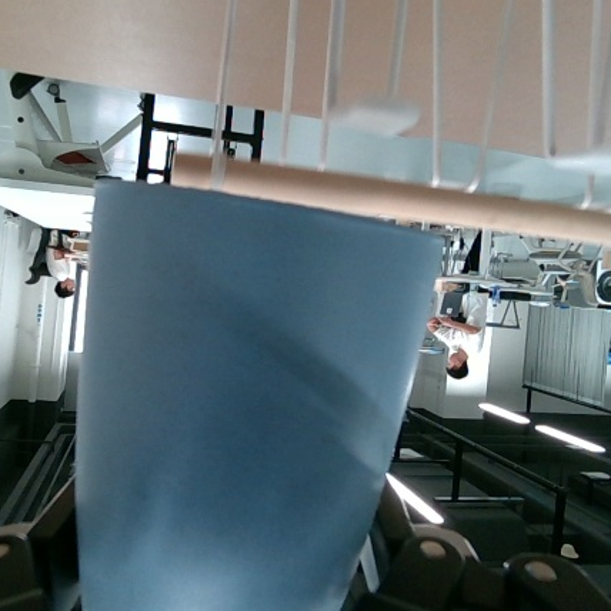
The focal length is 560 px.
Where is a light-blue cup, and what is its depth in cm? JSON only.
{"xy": [256, 329], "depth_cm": 9.4}
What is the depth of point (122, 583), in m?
0.109
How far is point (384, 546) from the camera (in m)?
0.120
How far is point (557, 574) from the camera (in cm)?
9.9
